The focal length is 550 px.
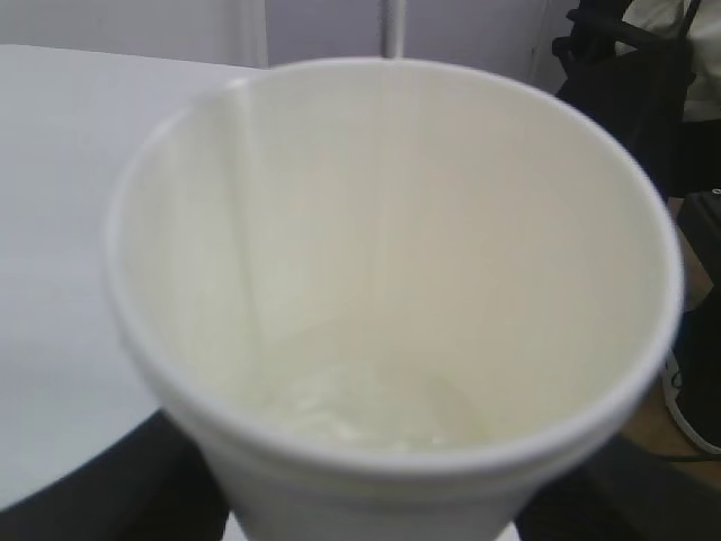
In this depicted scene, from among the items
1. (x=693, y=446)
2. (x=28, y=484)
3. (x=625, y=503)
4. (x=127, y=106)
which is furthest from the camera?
(x=693, y=446)

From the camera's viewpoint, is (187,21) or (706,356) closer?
(187,21)

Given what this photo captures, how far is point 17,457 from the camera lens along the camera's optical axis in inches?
10.08

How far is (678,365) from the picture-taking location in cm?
121.7

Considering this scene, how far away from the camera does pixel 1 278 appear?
348 millimetres

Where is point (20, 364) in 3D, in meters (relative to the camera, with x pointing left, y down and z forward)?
(0.181, 0.060, 0.297)

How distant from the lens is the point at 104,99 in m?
0.556

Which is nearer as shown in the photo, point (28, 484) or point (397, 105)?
point (397, 105)

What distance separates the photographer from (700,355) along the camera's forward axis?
1.164m

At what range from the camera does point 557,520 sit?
0.078 m

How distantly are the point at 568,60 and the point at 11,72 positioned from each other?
37.76 inches

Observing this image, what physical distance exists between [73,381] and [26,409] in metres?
0.024

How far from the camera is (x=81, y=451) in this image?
261 millimetres

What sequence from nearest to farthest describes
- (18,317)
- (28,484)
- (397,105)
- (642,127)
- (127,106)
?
(397,105) → (28,484) → (18,317) → (127,106) → (642,127)

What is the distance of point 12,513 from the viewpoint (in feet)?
0.207

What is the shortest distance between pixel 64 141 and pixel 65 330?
238 mm

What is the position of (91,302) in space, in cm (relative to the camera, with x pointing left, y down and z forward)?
(16.2, 3.0, 33.7)

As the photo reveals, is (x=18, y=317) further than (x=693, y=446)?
No

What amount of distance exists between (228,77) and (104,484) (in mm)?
609

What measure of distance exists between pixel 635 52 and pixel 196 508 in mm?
1031

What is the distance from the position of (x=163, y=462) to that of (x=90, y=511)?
1.1cm

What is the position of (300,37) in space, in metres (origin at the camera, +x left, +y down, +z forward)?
(0.160, -0.568, 1.476)

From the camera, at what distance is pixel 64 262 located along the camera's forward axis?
1.196ft
